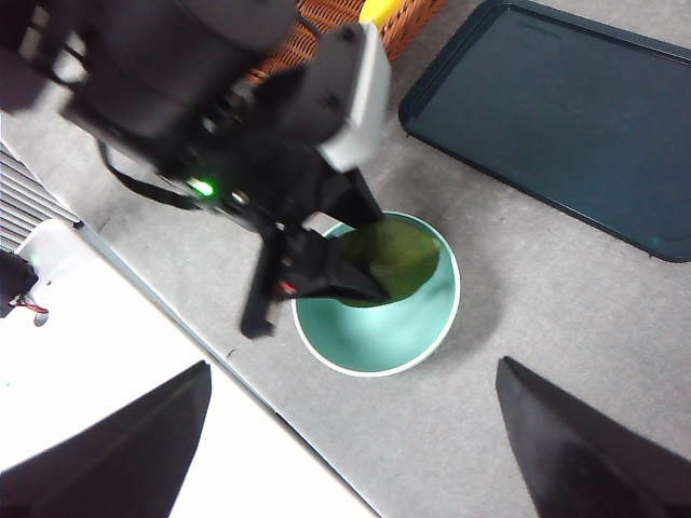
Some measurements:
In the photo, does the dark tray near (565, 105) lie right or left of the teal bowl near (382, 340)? right
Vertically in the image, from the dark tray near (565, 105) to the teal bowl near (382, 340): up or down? down
